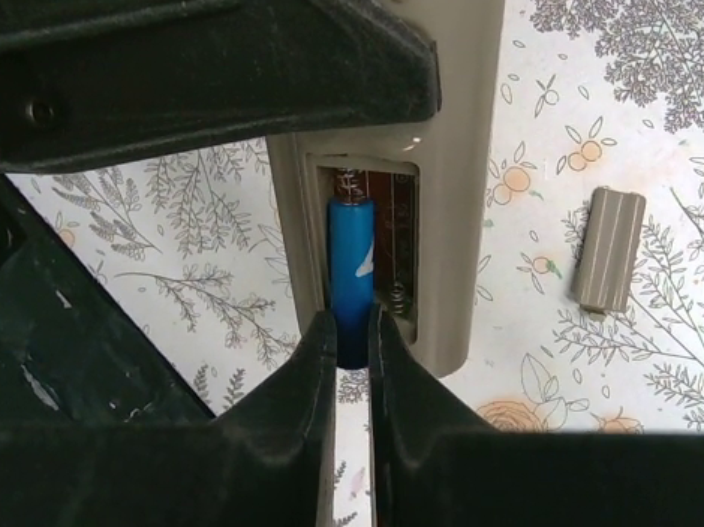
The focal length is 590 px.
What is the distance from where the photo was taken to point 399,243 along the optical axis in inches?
5.42

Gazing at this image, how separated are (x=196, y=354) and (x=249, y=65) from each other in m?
0.237

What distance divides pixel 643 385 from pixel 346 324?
0.202 m

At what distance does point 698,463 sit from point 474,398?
27.0cm

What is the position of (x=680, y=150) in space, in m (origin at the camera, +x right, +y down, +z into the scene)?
(0.153, -0.052, 0.268)

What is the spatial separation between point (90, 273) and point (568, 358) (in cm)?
25.2

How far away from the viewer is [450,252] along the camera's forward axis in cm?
12.8

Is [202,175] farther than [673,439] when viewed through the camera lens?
Yes

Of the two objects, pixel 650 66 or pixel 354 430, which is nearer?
pixel 650 66

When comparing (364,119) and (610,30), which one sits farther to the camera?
(610,30)

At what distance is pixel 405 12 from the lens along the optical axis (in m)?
0.095

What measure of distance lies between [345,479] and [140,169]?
0.193 m

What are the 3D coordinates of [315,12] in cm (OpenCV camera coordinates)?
(-0.6, -3.9, 9.2)

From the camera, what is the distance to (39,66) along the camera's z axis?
0.348ft

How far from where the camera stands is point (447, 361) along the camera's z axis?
15.5cm

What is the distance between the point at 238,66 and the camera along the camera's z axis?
0.100 metres

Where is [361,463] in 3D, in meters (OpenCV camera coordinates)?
(0.005, 0.103, 0.306)

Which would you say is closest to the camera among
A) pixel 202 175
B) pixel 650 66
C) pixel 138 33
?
pixel 138 33

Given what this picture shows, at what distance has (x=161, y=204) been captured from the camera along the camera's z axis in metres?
0.307

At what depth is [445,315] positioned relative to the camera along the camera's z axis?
14.1cm

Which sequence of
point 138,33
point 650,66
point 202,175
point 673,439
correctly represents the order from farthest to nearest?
1. point 202,175
2. point 650,66
3. point 138,33
4. point 673,439

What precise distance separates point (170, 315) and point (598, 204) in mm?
222

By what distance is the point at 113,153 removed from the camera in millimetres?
107
